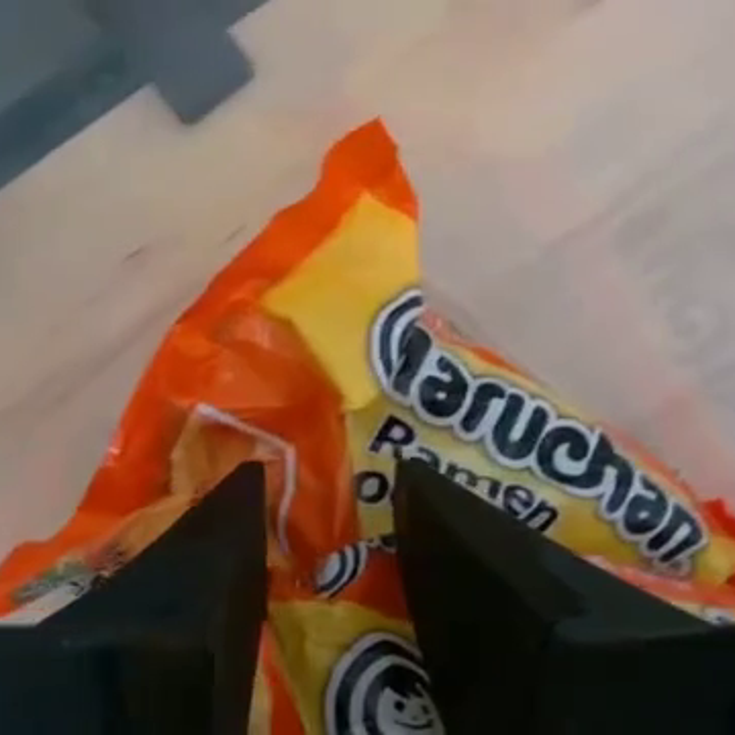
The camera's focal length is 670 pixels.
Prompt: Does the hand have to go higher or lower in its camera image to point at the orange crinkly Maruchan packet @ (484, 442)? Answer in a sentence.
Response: It's up.

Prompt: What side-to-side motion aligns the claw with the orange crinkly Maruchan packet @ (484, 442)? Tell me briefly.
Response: 2.2 centimeters right, approximately.

